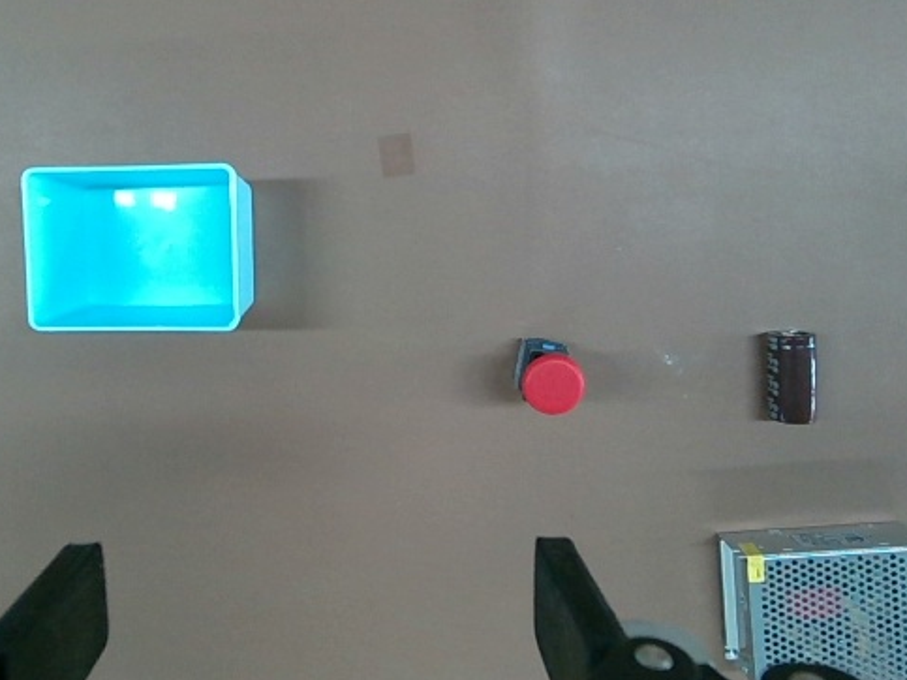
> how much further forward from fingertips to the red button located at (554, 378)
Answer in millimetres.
290 mm.
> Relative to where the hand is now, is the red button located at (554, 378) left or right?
Right.
